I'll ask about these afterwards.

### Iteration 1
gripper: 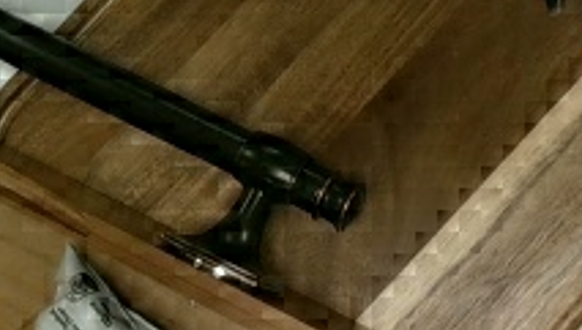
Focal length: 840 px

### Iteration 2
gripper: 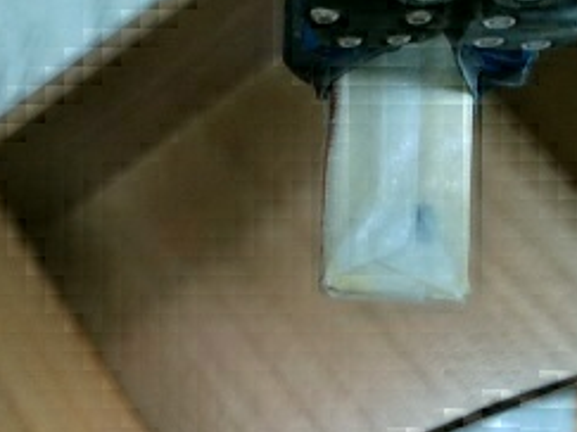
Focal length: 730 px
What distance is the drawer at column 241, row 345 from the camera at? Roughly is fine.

Approximately 318 millimeters

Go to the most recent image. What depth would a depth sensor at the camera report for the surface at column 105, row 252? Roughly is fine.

Approximately 332 millimeters

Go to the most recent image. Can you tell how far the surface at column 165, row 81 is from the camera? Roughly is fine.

Approximately 298 millimeters

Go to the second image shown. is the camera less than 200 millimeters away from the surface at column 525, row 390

No

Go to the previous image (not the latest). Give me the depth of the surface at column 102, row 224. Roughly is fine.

Approximately 358 millimeters

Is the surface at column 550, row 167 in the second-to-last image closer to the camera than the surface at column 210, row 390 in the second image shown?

No

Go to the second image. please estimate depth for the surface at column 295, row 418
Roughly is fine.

Approximately 309 millimeters

